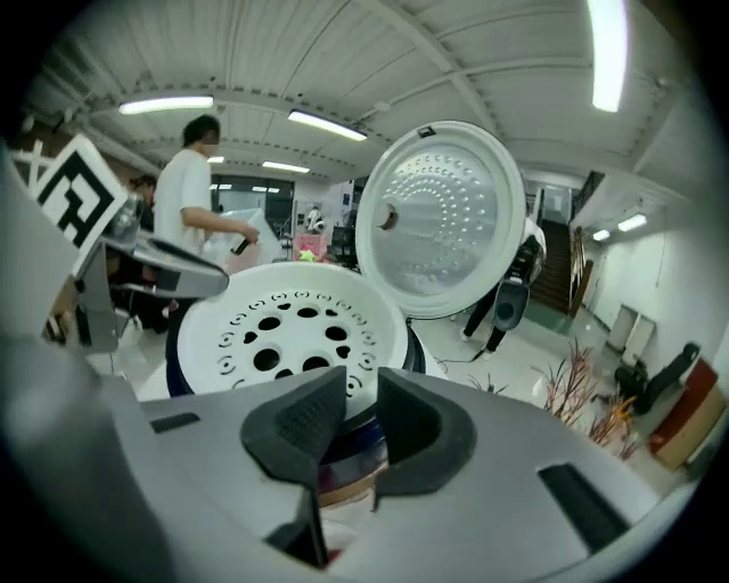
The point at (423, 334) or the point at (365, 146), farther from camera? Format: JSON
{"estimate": "point at (365, 146)"}
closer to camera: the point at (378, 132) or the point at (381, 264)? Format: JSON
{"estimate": "point at (381, 264)"}
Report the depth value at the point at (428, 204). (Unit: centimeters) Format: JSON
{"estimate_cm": 20.5}
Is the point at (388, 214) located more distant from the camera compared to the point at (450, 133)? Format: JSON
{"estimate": true}
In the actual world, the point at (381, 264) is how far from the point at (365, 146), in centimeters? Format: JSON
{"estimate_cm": 401.9}
